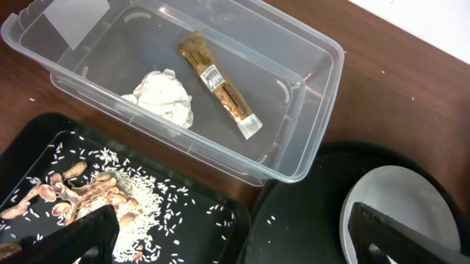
Q: how far to strafe and how far to raise or lower to aim at the gold-brown wrapper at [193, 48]
Use metres. Leave out the unit. Count right and down as positive.
A: (-0.059, -0.032)
Q: The gold-brown wrapper is how far from the camera? Use metres. Leave out the unit.
A: 0.336
Q: Report the distance the black rectangular tray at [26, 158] lies ahead of the fingertips along the gripper's heading. Use metres. Leave out the unit.
A: 0.160
Q: What's the lateral misalignment of the black rectangular tray relative to the jaws? Use metres. Leave out the unit. Use signs: + is right.
A: -0.240
